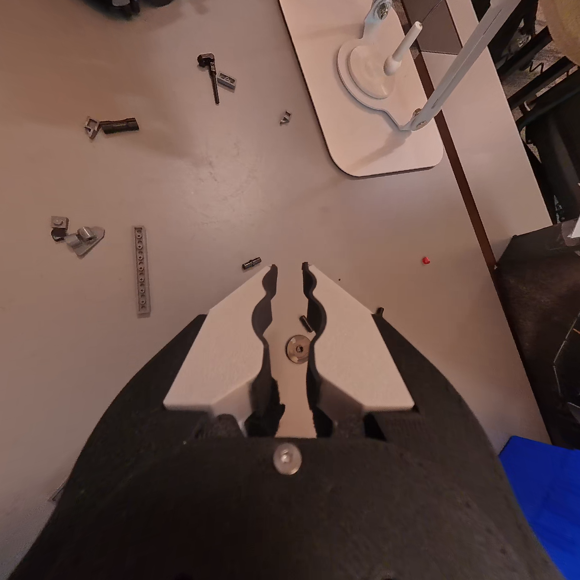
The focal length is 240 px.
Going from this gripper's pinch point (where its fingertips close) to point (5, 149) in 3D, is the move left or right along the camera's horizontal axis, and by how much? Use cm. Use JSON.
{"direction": "left", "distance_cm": 19.0}

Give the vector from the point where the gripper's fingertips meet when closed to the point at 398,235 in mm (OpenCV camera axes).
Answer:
(118, -45, 114)

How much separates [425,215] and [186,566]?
0.33m

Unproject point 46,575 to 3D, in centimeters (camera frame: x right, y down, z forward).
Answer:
(-3.7, 4.3, 3.7)

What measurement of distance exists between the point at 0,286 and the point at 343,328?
210mm

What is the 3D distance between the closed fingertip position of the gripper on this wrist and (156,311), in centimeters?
10.6

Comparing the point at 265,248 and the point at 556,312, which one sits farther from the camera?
the point at 556,312

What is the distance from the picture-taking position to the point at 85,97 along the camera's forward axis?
0.18 meters

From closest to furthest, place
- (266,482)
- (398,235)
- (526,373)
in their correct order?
(266,482)
(398,235)
(526,373)

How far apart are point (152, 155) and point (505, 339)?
0.42m

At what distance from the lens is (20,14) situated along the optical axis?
17.6cm

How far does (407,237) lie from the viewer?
0.27 m

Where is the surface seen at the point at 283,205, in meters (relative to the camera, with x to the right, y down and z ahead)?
(-0.006, -0.079, 0.226)

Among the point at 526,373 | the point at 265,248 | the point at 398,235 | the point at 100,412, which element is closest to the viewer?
the point at 100,412

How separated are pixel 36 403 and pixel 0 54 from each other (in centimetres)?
23.7

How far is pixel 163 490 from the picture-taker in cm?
4.5

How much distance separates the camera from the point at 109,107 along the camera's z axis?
187 mm

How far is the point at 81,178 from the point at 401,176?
302 millimetres

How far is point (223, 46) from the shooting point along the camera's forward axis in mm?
227

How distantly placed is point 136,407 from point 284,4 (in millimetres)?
381

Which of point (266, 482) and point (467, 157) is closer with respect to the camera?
point (266, 482)

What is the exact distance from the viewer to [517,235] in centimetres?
32.7

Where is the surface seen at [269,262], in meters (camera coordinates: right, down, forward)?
(-0.018, -0.024, 0.213)

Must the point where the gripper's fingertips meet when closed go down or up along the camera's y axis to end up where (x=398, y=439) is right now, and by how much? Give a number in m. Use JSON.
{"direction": "down", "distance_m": 0.049}

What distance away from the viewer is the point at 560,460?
229 millimetres

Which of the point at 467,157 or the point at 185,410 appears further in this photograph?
the point at 467,157

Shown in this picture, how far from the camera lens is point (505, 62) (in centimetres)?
138.9
